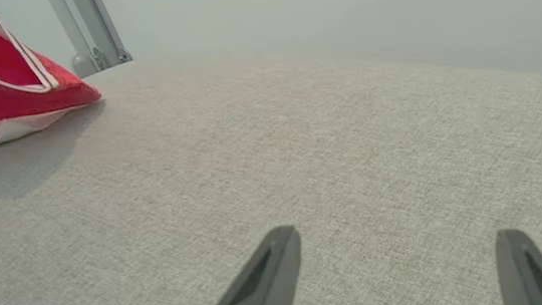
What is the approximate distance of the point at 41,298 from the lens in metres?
0.246

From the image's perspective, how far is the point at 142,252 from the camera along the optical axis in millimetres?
250

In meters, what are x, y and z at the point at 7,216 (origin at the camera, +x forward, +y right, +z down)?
(0.327, -0.152, 0.039)

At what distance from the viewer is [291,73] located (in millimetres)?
407

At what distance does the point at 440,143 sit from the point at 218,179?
0.403 feet

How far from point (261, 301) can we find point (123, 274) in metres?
0.170

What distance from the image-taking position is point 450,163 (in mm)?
235

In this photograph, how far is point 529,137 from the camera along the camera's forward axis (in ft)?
0.775

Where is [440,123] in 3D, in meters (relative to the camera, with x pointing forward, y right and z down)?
(0.274, 0.096, -0.017)

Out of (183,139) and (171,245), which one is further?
(183,139)

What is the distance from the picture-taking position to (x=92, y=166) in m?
0.350

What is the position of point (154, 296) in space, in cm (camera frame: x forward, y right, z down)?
(22.0, -4.8, 6.1)

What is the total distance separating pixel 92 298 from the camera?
234mm

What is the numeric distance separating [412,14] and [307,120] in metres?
0.410

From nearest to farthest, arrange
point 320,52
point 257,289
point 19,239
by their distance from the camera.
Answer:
point 257,289 → point 19,239 → point 320,52

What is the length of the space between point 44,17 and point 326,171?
95.5 cm

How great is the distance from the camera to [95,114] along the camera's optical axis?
435 millimetres

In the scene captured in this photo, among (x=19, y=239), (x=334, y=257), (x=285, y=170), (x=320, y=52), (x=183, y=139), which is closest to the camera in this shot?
(x=334, y=257)

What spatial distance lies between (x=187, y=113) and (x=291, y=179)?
0.479 feet

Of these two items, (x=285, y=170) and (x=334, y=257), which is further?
(x=285, y=170)

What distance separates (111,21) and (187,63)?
0.679 m

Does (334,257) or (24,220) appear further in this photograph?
(24,220)

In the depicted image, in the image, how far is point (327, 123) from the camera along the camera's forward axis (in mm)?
309
